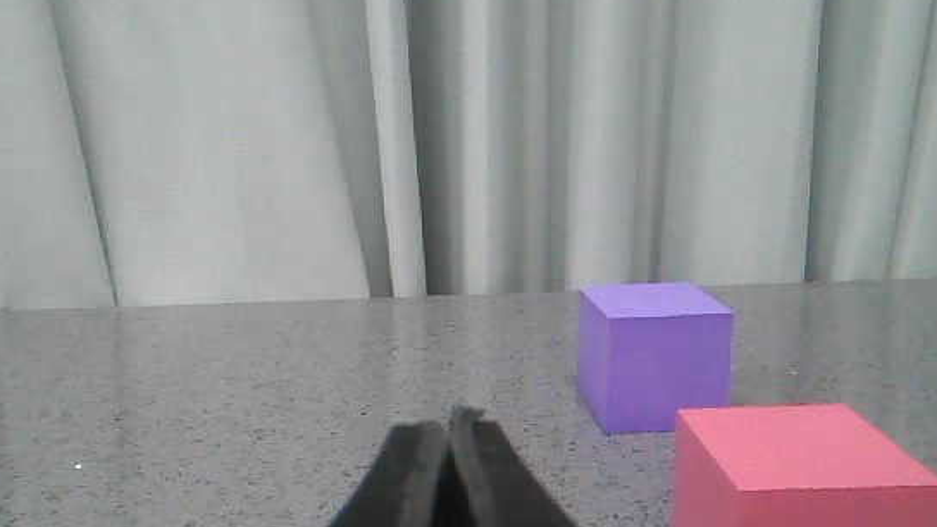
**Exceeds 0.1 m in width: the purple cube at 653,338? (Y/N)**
N

